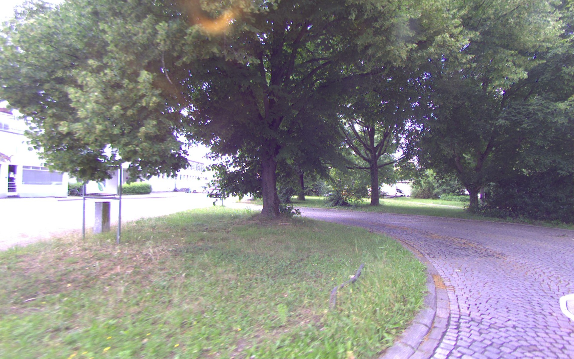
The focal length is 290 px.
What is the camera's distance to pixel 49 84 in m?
4.70

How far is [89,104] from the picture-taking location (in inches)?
176

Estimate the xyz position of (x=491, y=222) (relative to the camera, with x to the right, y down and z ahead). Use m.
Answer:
(7.95, 1.52, 11.54)

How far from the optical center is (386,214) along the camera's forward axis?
1526cm

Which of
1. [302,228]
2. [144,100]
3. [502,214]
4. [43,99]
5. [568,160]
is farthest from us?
[502,214]

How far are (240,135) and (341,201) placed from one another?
510 inches

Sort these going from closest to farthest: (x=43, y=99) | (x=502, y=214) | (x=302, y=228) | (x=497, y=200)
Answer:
(x=43, y=99), (x=302, y=228), (x=502, y=214), (x=497, y=200)

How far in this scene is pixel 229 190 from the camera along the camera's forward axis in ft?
33.3

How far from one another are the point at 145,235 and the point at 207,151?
205 inches

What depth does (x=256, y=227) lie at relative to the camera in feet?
26.6

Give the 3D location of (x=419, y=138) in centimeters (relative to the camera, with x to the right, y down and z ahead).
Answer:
(625, -202, 1412)

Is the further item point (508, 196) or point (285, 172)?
point (508, 196)

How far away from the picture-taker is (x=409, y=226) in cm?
1091

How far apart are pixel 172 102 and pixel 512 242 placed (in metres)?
8.77

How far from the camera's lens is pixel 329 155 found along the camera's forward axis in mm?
9893

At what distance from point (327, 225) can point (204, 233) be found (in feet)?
12.5

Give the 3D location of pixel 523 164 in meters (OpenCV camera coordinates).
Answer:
(10.12, -0.70, 12.69)

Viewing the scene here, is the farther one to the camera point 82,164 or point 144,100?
point 82,164

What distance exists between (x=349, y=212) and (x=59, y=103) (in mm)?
13143

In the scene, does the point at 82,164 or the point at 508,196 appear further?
the point at 508,196

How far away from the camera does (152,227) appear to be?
8.36 m

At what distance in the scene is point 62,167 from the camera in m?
5.04

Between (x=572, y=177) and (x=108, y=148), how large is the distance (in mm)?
14283
